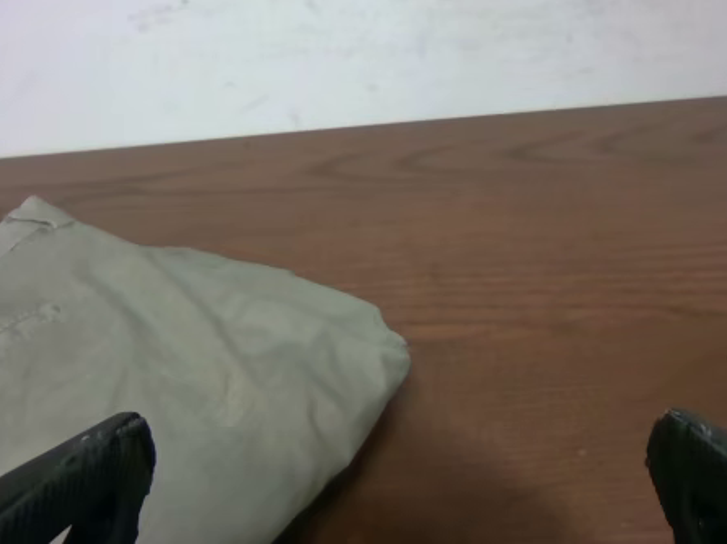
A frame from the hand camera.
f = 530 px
TCP lateral offset to the khaki cloth @ [70, 326] (metres; positive means right): -0.155
the khaki cloth @ [70, 326] forward offset from fingertips along the approach axis (metres): 0.133
